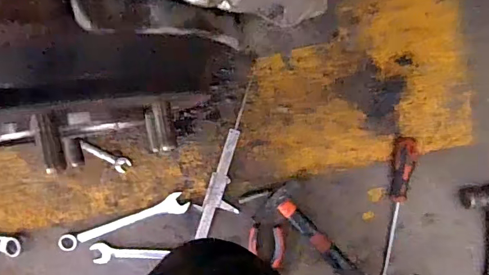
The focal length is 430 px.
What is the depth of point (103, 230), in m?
0.67
